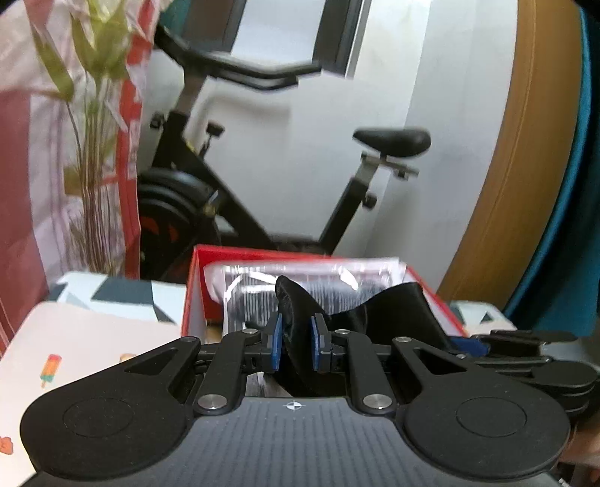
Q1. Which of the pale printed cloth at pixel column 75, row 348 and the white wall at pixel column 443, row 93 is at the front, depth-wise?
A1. the pale printed cloth

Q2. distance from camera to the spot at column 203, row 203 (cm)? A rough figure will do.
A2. roughly 77 centimeters

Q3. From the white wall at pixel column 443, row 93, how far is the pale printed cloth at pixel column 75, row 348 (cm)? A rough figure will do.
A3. roughly 115 centimeters

